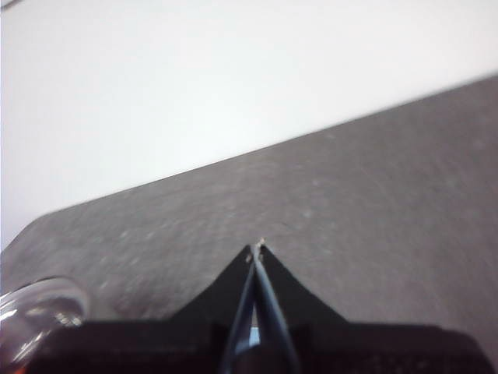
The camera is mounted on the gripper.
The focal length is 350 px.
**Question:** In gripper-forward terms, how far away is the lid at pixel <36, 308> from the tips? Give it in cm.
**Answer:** 24.0

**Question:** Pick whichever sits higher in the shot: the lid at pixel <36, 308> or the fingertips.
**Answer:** the fingertips

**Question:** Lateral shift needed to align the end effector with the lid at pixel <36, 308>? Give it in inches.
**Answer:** 10.8 left

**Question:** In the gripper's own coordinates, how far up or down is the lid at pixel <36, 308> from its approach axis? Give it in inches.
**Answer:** 9.1 down

